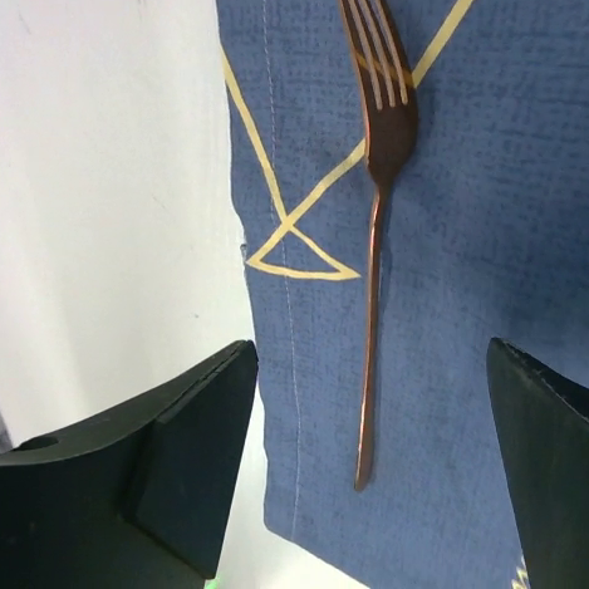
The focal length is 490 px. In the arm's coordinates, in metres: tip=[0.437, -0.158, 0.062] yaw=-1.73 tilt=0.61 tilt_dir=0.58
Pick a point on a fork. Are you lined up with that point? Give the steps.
Fork: at (376, 48)
Where the gripper would land if lowered straight down: (412, 304)
Error right in the picture: about -0.010 m
Error up in the picture: about 0.083 m
Picture right, in the arm's axes = (cos(yaw), sin(yaw)) = (cos(-1.73), sin(-1.73)) = (-0.159, -0.987)
Picture up, in the arm's axes = (-sin(yaw), cos(yaw)) = (0.987, -0.159)
Move = error right * picture right + error up * picture up = -0.010 * (-0.159, -0.987) + 0.083 * (0.987, -0.159) = (0.084, -0.003) m
New position = tip + move = (0.437, -0.158) + (0.084, -0.003) = (0.521, -0.161) m
Distance to move = sqrt(0.084^2 + (-0.003)^2) = 0.084 m
Lined up (within 0.02 m)? 0.084 >= 0.02, so no
